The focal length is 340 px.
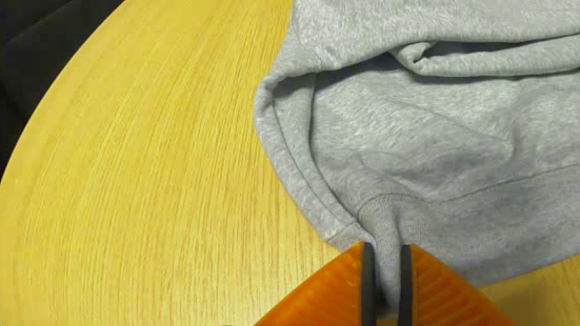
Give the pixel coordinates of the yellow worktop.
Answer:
(141,172)

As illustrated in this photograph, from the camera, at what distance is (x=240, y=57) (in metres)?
0.26

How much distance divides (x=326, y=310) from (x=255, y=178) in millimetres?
109

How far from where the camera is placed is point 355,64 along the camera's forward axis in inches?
8.44

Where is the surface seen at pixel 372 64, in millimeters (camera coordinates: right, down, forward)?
(54, -76, 213)

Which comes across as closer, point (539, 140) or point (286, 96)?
point (539, 140)

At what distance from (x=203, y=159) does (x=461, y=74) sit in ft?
0.58

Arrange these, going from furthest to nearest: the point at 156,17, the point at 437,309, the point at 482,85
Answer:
the point at 156,17, the point at 482,85, the point at 437,309

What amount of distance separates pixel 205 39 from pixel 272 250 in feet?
0.75

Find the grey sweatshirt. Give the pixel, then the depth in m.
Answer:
(479, 99), 0.180 m

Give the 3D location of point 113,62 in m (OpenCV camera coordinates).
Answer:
(-0.195, -0.106, 0.308)

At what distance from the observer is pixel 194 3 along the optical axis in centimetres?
34.9

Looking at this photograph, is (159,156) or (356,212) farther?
(159,156)

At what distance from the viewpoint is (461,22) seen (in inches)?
7.46

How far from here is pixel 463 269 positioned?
0.13 meters

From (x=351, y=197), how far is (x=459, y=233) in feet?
0.18

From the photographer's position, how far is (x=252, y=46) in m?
0.27

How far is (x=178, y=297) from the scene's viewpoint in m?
0.16

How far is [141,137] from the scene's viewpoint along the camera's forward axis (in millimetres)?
234
